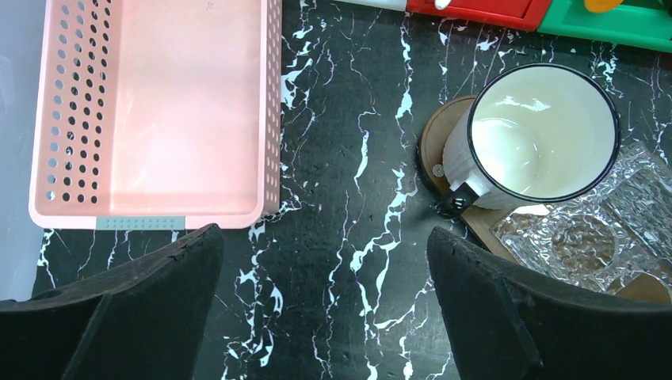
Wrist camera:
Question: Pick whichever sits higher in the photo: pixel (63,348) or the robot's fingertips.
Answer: The robot's fingertips are higher in the photo.

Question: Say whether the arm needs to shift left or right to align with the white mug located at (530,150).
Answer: The answer is right.

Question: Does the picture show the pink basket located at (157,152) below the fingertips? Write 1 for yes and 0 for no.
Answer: 0.

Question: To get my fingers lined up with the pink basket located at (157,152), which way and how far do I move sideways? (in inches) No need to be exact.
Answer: For the pink basket located at (157,152): 7 in to the left.

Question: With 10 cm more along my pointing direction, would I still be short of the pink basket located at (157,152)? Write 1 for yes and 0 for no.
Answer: 1

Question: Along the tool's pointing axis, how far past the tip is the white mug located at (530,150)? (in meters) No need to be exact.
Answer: Approximately 0.13 m.

